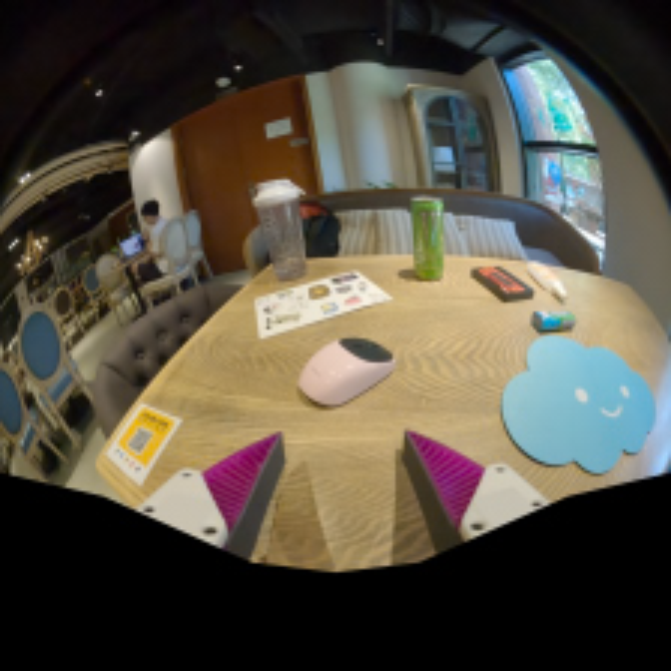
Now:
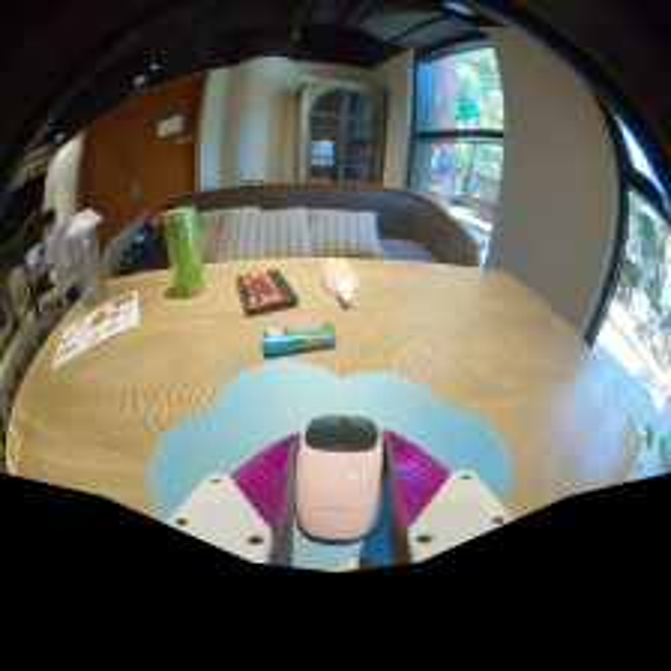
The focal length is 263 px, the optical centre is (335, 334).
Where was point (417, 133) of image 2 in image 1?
[525, 141]
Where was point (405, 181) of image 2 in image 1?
[523, 189]
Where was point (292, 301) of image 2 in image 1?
[530, 292]
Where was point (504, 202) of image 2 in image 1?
[612, 215]
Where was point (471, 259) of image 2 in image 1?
[596, 268]
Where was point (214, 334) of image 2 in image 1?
[487, 312]
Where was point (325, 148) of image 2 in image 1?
[444, 154]
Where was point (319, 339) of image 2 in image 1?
[568, 322]
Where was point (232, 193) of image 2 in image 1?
[377, 194]
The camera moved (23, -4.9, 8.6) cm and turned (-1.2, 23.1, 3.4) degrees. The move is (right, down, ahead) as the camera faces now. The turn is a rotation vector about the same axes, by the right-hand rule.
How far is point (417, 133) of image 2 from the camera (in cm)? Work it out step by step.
Match in image 1: (525, 141)
Lens distortion: too large to triangulate
Estimated depth ≈ 165.6 cm
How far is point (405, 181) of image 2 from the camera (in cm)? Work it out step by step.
Match in image 1: (523, 189)
Lens distortion: too large to triangulate
Estimated depth ≈ 192.5 cm
